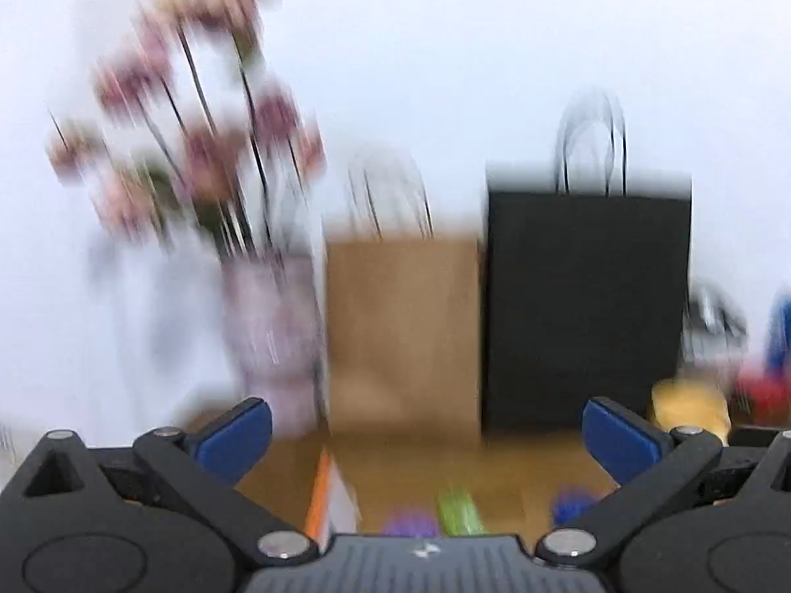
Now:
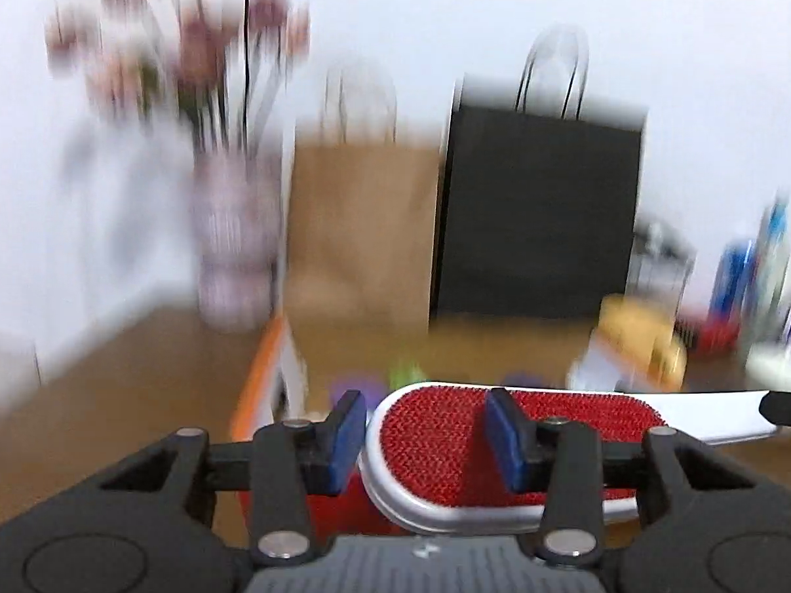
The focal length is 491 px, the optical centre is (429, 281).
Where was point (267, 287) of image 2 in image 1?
[311, 392]
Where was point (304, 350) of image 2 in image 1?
[352, 478]
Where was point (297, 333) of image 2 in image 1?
[343, 463]
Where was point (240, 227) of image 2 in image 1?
[276, 336]
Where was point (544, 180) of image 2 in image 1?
[589, 267]
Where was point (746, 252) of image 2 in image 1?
out of view
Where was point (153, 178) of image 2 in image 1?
[183, 279]
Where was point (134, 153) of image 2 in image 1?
[160, 258]
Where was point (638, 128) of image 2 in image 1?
[684, 196]
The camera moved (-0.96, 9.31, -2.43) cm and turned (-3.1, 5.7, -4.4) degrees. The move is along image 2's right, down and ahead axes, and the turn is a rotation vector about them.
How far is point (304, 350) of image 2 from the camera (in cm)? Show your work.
In image 1: (352, 478)
Lens distortion: too large to triangulate
Depth by eye ≈ 46.7 cm
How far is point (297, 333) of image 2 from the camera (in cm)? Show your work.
In image 1: (343, 463)
Lens distortion: too large to triangulate
Depth by eye ≈ 46.4 cm
